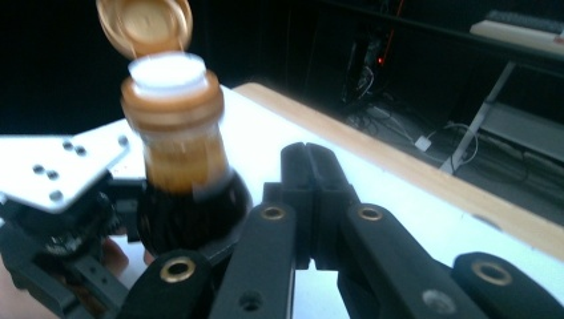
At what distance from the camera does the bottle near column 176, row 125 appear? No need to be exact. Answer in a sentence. The distance from the camera to the bottle near column 176, row 125 is 4in.
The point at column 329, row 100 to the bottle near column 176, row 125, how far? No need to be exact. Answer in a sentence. The real-world distance between the point at column 329, row 100 and the bottle near column 176, row 125 is approximately 61in.
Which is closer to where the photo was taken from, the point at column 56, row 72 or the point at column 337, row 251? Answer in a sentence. Between the point at column 56, row 72 and the point at column 337, row 251, the one more in the foreground is the point at column 337, row 251.
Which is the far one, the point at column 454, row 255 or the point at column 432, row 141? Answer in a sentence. Between the point at column 454, row 255 and the point at column 432, row 141, the more distant from the lens is the point at column 432, row 141.
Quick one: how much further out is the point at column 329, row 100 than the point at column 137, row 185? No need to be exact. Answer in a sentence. Relative to the point at column 137, row 185, the point at column 329, row 100 is further back by 55in.
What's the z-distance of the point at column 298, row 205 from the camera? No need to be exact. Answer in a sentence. Along the camera's viewing axis, the point at column 298, row 205 is 3in out.
